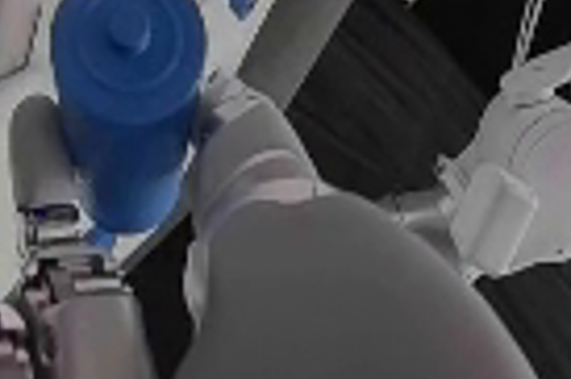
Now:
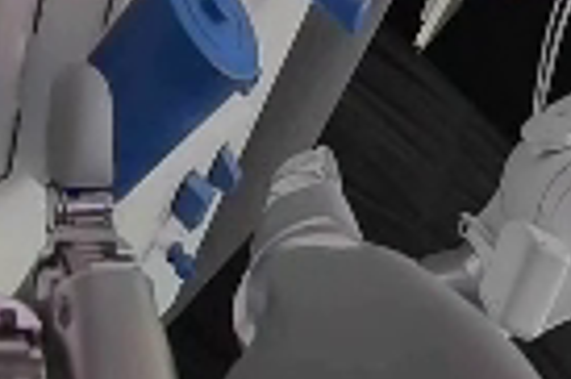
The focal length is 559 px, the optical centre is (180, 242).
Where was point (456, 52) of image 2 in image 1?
[444, 9]
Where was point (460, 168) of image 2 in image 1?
[441, 125]
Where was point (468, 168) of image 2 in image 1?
[449, 126]
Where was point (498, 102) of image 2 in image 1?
[481, 65]
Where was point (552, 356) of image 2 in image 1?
[516, 303]
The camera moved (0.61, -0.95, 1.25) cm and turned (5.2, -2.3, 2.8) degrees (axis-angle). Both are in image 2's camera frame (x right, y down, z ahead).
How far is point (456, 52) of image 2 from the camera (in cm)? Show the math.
Match in image 1: (444, 9)
Lens distortion: too large to triangulate
Depth by eye ≈ 214.3 cm
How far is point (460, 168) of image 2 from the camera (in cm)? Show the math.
Match in image 1: (441, 125)
Lens distortion: too large to triangulate
Depth by eye ≈ 202.6 cm
